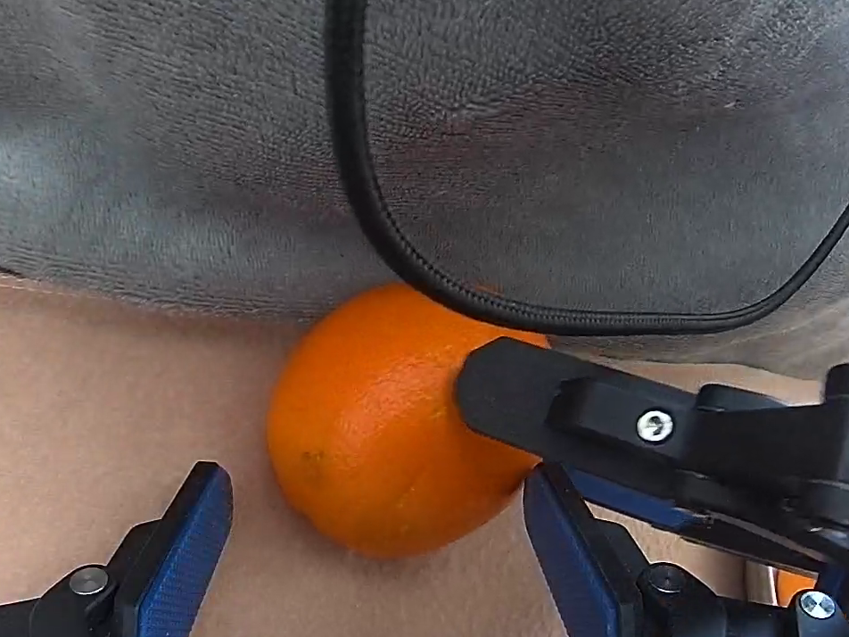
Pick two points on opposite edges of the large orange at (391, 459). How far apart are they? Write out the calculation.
Physical span ≈ 5.5 cm
Edge pixels: (358, 551), (448, 309)
Span in pixels = √((448 - 358)² + (551 - 309)²) = 258 px
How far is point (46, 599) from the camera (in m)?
0.066
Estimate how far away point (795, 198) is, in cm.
14.6
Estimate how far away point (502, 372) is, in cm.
10.1
